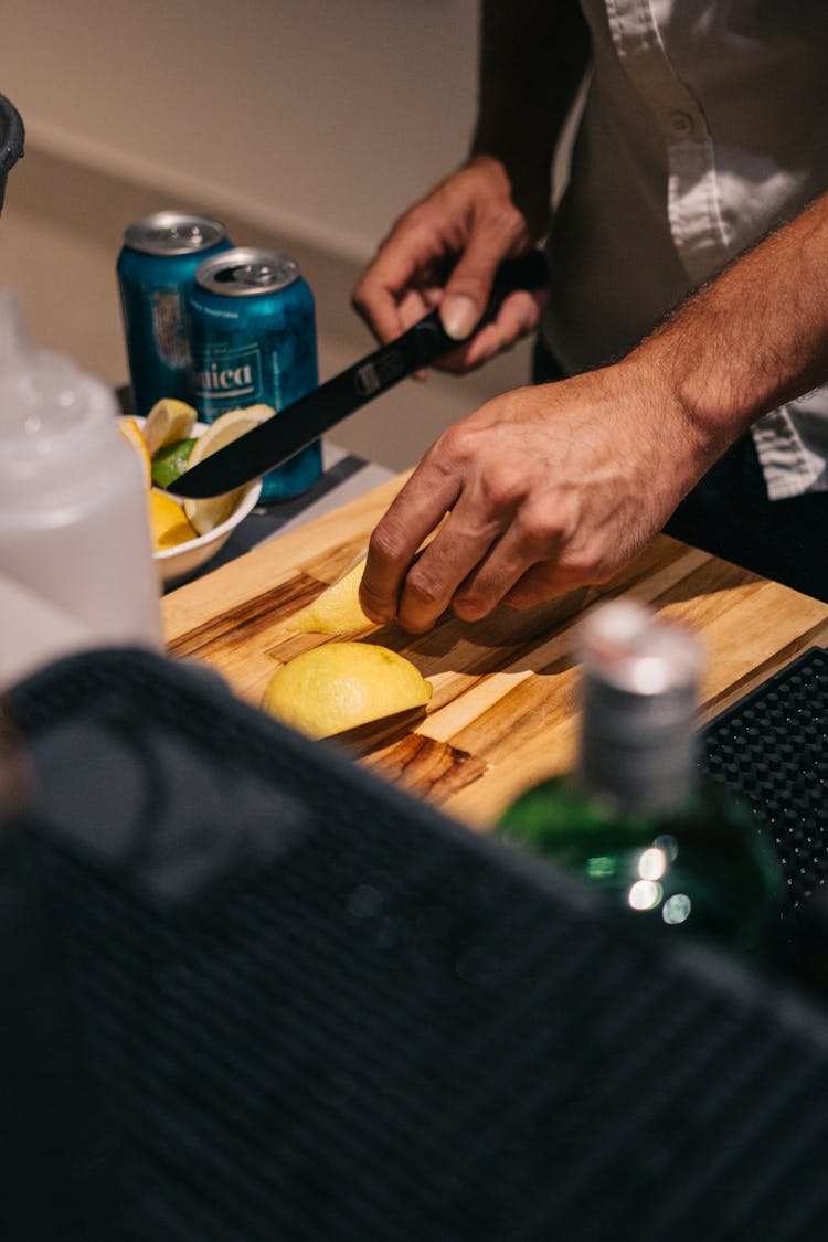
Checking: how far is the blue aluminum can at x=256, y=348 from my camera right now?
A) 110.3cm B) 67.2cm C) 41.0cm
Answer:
A
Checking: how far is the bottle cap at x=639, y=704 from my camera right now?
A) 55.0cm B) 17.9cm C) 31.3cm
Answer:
A
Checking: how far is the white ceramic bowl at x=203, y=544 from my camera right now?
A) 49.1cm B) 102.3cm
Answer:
B
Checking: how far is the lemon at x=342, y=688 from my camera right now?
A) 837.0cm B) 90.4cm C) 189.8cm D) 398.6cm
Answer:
B
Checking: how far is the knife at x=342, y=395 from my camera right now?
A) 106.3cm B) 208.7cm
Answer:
A
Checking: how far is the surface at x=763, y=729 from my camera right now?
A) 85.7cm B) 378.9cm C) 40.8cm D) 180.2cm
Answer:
A
